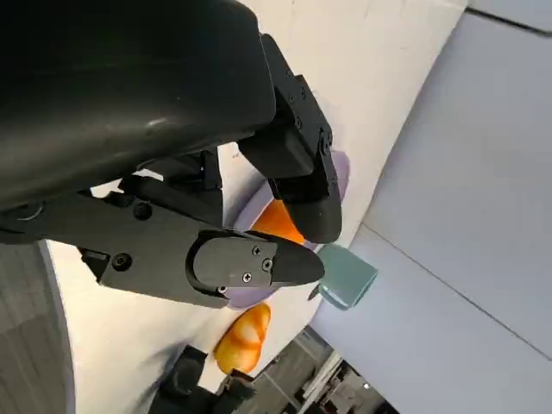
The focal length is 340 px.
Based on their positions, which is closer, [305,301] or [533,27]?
[533,27]

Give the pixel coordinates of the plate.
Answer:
(341, 174)

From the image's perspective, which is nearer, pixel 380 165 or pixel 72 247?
pixel 72 247

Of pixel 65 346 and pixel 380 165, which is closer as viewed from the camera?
pixel 65 346

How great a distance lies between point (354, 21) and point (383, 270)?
1.752ft

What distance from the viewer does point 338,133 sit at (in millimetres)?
392

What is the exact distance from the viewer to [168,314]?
12.62 inches

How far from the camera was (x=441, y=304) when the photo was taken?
2.084ft

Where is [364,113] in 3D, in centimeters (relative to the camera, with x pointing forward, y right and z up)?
(41.8, 10.3, 11.8)

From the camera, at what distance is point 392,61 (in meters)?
0.397

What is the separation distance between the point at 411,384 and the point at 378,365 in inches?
3.34

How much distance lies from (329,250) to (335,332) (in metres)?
0.395

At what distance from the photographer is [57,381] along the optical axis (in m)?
1.496

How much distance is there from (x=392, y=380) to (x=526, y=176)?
0.555 metres

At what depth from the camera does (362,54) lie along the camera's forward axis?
33.5 cm

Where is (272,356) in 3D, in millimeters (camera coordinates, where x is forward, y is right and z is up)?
(803, -18, -353)

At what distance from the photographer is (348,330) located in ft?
2.783

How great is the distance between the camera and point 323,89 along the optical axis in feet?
1.028

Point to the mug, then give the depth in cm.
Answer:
(346,276), 56.1 cm
